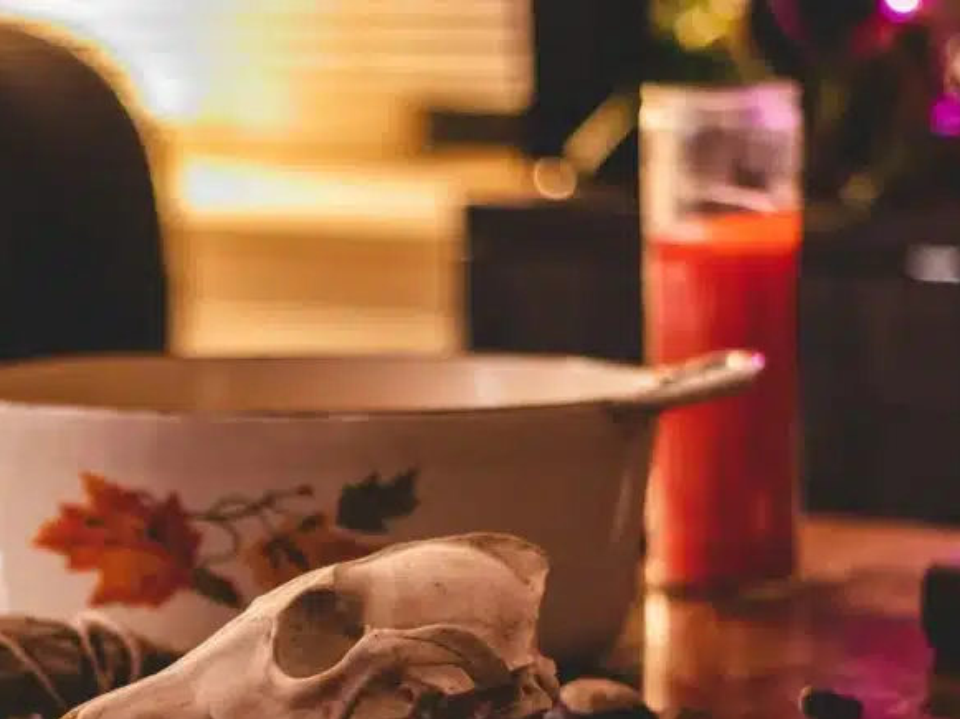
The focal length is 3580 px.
The real width of the red candle @ (711,311) is roughly 0.058 metres.
The red candle @ (711,311) and the white ceramic bowl @ (270,471) are 0.313 metres apart.
In real life, the red candle @ (711,311) is about 0.196 metres long.
Of the animal skull @ (316,681) and the red candle @ (711,311), the one in front from the camera's view is the animal skull.
In this image, the depth of the white ceramic bowl @ (270,471) is roughly 1.165 metres.
